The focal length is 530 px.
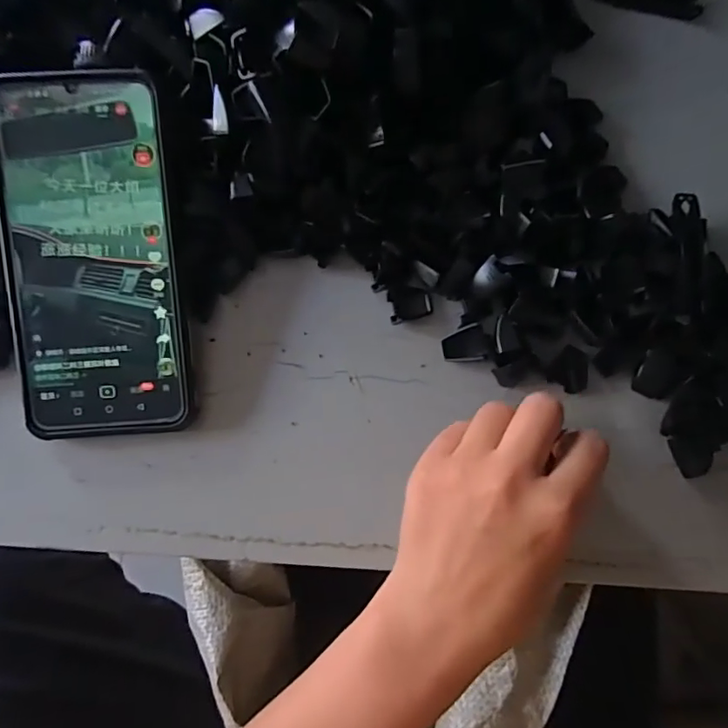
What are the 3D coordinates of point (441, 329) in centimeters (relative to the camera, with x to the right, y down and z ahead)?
(4.2, -1.8, 28.4)

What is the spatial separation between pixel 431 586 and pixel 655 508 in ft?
0.451

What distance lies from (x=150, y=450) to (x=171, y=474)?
16mm

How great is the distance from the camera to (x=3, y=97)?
0.258 metres

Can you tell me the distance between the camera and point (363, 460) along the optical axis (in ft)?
0.909

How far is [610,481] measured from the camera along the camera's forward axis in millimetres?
273

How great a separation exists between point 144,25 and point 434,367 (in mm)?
215

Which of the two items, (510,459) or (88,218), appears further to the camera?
(88,218)

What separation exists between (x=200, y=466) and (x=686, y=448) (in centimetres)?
25.3

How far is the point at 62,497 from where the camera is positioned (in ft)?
0.898

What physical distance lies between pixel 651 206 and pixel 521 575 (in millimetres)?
214

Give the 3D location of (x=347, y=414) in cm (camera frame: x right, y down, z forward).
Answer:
(-0.8, 2.7, 28.0)

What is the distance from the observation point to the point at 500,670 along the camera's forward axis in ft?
1.083

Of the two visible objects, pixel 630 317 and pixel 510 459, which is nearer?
pixel 510 459

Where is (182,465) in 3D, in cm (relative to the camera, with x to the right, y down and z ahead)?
(-9.2, 5.2, 27.7)

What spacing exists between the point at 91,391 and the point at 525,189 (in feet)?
0.793

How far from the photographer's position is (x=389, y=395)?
28.0 centimetres

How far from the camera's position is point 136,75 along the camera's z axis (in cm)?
26.1

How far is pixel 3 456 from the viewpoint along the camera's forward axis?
27.7cm

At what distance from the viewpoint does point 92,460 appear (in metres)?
0.277

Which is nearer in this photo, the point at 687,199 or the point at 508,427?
the point at 508,427
